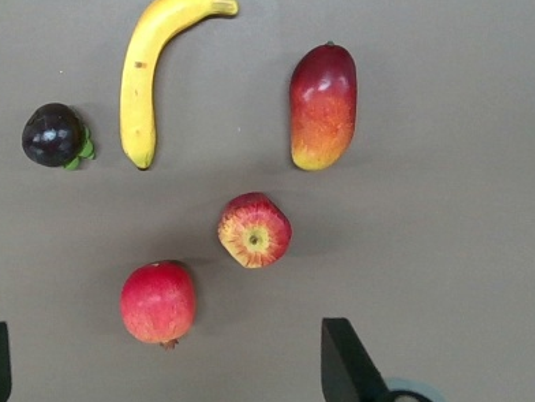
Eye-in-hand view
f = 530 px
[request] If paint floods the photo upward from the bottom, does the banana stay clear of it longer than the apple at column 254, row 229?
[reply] yes
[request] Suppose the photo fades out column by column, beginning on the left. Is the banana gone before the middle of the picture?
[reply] yes
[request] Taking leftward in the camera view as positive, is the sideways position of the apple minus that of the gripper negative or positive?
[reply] negative
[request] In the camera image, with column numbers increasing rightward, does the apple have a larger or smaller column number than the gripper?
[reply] larger
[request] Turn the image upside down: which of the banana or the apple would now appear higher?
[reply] the apple
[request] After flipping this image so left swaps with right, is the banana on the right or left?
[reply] right
